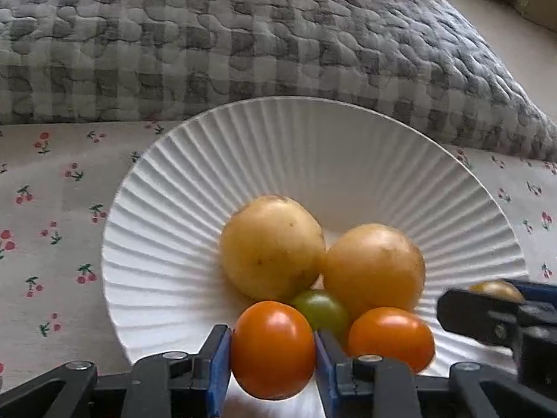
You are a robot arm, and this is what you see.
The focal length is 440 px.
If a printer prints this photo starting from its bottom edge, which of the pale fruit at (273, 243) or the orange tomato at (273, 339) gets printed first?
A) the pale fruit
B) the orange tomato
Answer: B
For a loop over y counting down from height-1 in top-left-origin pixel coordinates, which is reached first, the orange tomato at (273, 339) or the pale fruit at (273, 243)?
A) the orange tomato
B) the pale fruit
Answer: A
